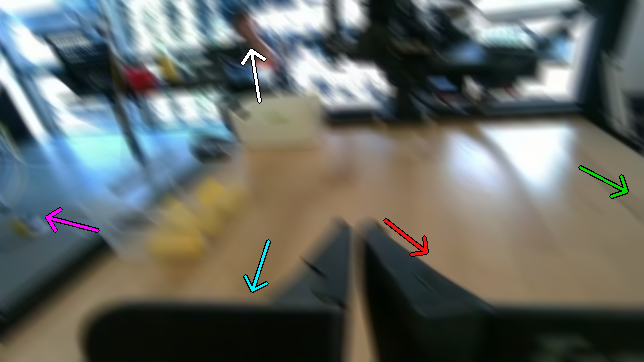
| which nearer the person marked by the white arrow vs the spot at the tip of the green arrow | The spot at the tip of the green arrow |
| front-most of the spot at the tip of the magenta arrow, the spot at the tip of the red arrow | The spot at the tip of the red arrow |
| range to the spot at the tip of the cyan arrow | 0.32 meters |
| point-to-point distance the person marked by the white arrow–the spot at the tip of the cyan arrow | 2.06 meters |
